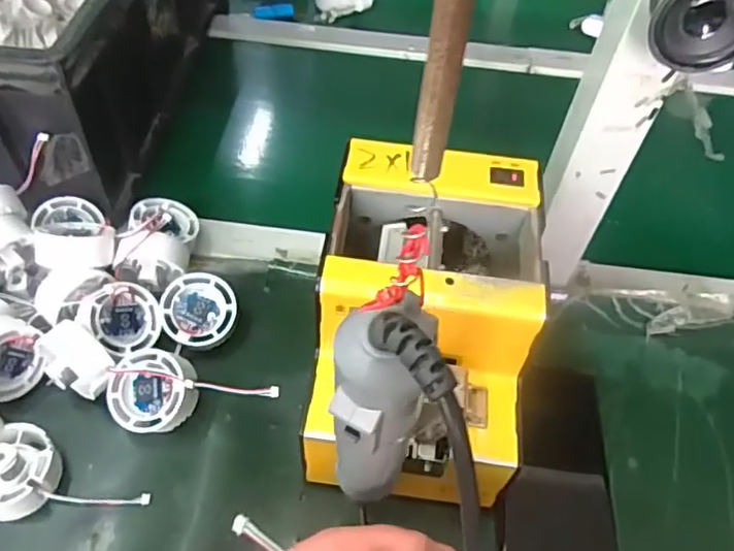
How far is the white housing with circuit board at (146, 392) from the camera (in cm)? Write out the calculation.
Endpoints: (105, 390), (199, 391)
Actual size ~ 6.4 cm
Apparent size = sqrt((199 - 105)**2 + (391 - 390)**2) = 94 px
Focal length ~ 620 px
Depth = focal length * actual size / apparent size = 620 * 6.4 / 94 = 42.2 cm
